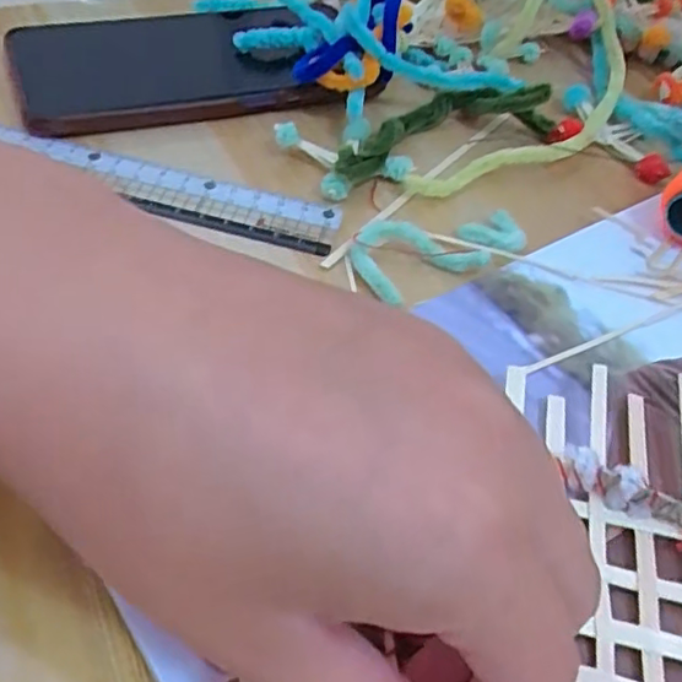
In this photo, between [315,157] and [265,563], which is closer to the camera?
[265,563]

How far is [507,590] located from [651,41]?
38.0 cm

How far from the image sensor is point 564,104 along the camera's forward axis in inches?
14.25

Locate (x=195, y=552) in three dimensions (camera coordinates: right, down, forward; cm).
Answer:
(-2.3, 3.3, 11.4)

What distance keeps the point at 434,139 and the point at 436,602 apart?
10.89 inches

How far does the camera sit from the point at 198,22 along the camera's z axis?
0.37 m

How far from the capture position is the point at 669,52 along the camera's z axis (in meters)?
0.41

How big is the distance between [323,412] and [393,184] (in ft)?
0.70

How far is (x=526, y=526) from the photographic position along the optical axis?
12.4 cm

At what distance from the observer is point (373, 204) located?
299 mm

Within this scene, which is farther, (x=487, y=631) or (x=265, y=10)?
(x=265, y=10)

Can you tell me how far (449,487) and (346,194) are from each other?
0.20 m

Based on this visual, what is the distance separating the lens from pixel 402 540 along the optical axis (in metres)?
0.11

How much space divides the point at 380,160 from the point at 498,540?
0.723 feet

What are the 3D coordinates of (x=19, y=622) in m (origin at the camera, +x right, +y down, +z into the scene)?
(-0.080, 0.070, 0.180)

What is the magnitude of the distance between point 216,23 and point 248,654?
347mm

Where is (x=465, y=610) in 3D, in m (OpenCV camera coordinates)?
(0.020, 0.043, 0.115)

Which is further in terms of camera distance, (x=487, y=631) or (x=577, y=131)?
(x=577, y=131)

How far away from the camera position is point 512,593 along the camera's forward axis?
11.7cm

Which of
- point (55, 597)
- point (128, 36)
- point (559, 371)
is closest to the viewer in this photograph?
point (55, 597)

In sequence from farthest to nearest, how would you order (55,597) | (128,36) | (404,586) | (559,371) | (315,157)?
(128,36) > (315,157) > (559,371) > (55,597) > (404,586)

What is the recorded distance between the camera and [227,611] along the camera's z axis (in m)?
0.12

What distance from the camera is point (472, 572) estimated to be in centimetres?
11.3
